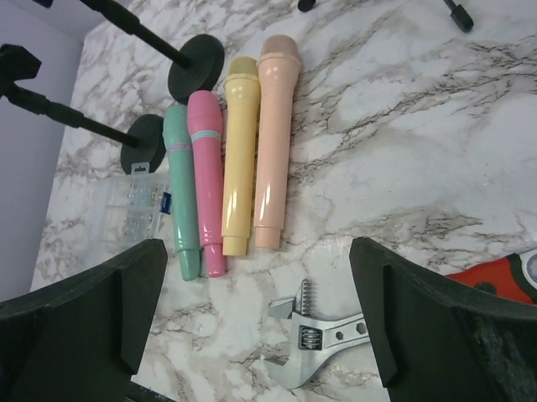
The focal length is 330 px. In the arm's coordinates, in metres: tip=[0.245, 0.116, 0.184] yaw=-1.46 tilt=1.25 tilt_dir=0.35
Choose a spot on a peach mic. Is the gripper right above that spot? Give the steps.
Peach mic: at (278, 64)
Where the gripper would land: (379, 272)
Offset right in the picture ≈ -0.067 m
Offset up in the picture ≈ 0.218 m
Picture right, in the arm's axes = (cos(yaw), sin(yaw)) = (cos(-1.46), sin(-1.46)) = (0.111, -0.994)
Picture up, in the arm's axes = (-sin(yaw), cos(yaw)) = (0.994, 0.111)
Move = offset right * picture right + offset up * picture up = -0.067 * (0.111, -0.994) + 0.218 * (0.994, 0.111) = (0.209, 0.091) m
Goal = tip + move = (0.245, 0.116) + (0.209, 0.091) = (0.454, 0.207) m
Distance to move = sqrt(0.209^2 + 0.091^2) = 0.228 m
Lined up (within 0.02 m)? 0.228 >= 0.02, so no
